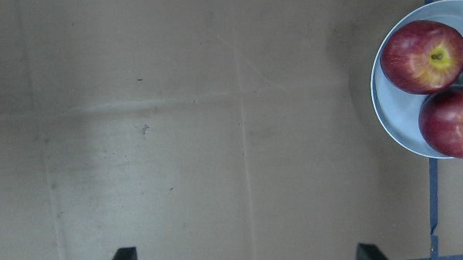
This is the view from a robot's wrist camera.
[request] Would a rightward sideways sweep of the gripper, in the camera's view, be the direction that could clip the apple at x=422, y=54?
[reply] yes
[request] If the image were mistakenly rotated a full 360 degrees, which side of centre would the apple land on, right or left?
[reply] right
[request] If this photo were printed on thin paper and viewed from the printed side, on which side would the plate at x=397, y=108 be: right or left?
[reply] right
